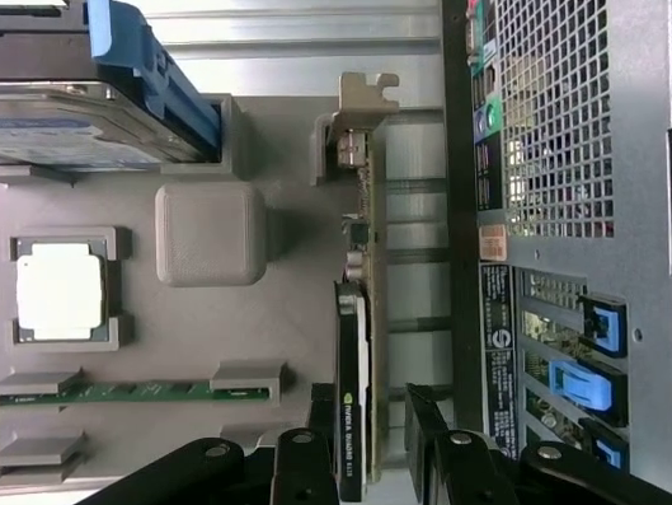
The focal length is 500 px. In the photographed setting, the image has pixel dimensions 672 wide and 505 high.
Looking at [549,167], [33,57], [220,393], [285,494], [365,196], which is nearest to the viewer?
[285,494]

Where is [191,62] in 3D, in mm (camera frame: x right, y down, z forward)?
(-81, -106, 280)

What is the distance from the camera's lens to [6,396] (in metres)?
0.26

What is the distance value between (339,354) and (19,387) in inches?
6.60

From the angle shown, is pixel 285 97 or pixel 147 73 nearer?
pixel 147 73

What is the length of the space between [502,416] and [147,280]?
20.9cm

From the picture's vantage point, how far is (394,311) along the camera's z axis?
0.29 meters

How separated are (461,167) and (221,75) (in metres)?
0.14

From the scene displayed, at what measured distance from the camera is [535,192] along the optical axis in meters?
0.20

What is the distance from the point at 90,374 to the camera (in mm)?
277

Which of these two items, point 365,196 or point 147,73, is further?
point 365,196

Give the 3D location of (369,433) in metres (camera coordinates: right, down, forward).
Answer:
(0.014, 0.075, 0.210)

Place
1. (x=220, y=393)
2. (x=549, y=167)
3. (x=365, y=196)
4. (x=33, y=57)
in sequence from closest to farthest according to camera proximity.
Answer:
1. (x=33, y=57)
2. (x=549, y=167)
3. (x=365, y=196)
4. (x=220, y=393)

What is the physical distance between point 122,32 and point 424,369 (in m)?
0.23

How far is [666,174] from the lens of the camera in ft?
0.39

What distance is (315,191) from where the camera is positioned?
0.28 metres

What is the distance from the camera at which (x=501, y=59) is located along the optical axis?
0.737 ft

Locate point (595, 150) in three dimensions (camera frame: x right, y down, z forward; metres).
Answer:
(0.080, -0.031, 0.151)

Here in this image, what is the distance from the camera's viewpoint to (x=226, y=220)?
0.14 m

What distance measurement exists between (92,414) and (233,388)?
0.09 meters

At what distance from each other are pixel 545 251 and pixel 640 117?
72 millimetres

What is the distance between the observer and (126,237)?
0.902 ft
